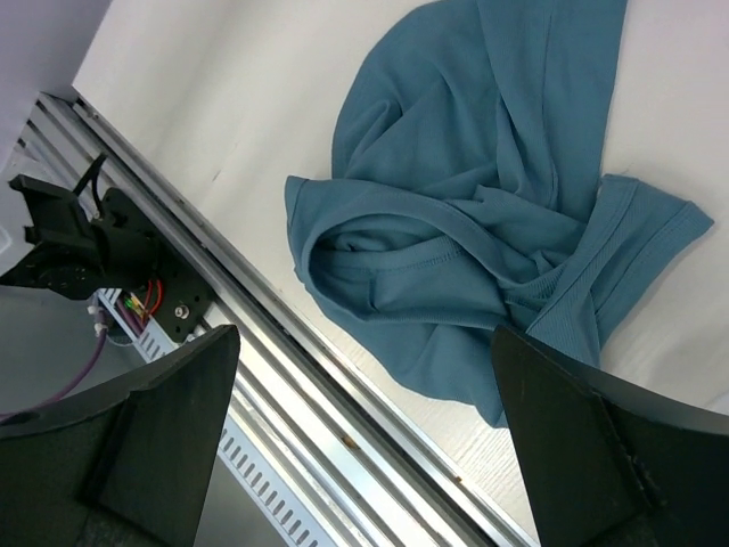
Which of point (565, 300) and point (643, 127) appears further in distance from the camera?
point (643, 127)

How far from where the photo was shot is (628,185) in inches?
11.00

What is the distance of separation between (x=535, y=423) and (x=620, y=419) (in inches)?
1.58

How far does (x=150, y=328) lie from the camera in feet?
1.576

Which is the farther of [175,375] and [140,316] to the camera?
[140,316]

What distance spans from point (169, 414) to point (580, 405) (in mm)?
88

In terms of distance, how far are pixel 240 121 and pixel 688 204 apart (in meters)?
0.383

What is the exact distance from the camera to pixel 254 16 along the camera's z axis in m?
0.441

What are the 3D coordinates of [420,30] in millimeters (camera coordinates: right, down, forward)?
(41, -197, 351)

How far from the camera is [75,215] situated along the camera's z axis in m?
0.376

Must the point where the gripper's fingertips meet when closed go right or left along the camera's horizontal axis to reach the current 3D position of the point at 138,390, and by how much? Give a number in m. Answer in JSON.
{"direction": "left", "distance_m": 0.046}

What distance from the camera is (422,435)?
351 millimetres

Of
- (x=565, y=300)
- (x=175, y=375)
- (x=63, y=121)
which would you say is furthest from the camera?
(x=63, y=121)

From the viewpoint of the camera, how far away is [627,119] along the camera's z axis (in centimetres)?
30.1

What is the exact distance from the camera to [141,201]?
0.492 meters

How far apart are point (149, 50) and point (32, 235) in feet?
0.934

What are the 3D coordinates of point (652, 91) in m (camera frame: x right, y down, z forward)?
(0.190, -0.125, 0.295)

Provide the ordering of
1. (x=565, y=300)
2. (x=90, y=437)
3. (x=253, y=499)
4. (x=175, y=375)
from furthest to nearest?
(x=253, y=499), (x=565, y=300), (x=175, y=375), (x=90, y=437)

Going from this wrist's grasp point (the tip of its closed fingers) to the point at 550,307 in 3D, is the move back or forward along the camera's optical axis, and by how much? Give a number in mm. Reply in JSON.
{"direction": "forward", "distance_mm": 119}

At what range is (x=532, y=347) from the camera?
0.120 metres

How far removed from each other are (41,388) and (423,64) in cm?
58.9

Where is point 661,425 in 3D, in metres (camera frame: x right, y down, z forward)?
(0.045, 0.023, 0.068)

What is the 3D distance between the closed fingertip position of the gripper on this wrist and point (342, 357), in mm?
241

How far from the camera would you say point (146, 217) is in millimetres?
482

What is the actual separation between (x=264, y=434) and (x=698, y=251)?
14.59 inches

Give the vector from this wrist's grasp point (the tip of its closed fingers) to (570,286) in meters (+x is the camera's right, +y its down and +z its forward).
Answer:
(0.122, -0.015, 0.116)

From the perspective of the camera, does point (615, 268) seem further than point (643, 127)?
No
